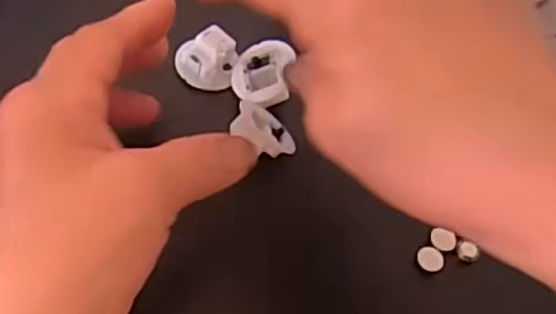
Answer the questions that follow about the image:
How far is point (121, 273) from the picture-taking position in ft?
0.711

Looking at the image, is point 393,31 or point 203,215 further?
point 203,215

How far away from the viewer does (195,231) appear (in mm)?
382

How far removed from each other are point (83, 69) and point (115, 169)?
0.133 feet

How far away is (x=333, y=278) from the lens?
0.386 metres

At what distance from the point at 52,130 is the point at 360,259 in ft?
0.695

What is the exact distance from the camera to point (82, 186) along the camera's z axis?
0.214m

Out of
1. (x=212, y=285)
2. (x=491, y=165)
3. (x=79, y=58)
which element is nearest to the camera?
(x=491, y=165)

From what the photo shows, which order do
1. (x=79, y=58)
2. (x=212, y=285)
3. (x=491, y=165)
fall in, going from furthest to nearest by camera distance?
(x=212, y=285) > (x=79, y=58) > (x=491, y=165)

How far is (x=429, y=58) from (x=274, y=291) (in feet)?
0.689

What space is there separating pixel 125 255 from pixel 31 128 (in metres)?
0.051

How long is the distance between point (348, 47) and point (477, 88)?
0.037 m

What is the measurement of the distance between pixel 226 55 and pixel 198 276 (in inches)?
4.66

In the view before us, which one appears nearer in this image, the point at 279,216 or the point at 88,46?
the point at 88,46

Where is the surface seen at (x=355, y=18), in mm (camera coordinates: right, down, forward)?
(21, -40, 211)

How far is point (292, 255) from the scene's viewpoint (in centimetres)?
39.0

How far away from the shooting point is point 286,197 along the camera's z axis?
15.51 inches

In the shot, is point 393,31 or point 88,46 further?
point 88,46

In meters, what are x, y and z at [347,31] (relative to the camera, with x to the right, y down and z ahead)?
(0.019, -0.036, 0.213)

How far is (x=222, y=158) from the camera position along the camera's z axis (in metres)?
0.260

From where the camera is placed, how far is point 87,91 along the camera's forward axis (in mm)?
234

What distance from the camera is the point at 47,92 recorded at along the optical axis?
228mm

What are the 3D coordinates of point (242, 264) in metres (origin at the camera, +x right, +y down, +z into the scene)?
(-0.020, 0.059, 0.384)
